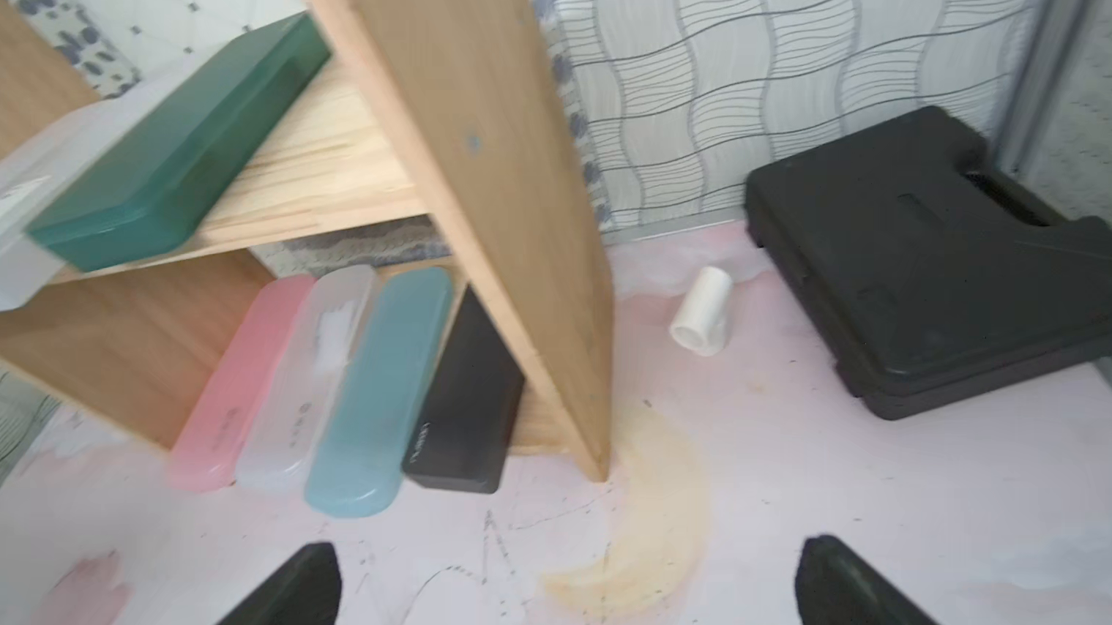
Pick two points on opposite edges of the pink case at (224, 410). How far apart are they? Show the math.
Physical size ≈ 21.4 cm
Edge pixels: (191, 491), (279, 279)
Size in pixels = √((279 - 191)² + (491 - 279)²) = 230 px
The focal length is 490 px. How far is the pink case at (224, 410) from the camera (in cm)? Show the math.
Distance from the camera = focal length × physical size / size in pixels = 490 × 21.4 / 230 = 45.6 cm
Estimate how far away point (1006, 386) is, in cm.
34.1
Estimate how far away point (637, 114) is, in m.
0.489
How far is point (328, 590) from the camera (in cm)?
9.5
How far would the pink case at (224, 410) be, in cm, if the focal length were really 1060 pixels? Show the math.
Distance from the camera = focal length × physical size / size in pixels = 1060 × 21.4 / 230 = 98.6 cm
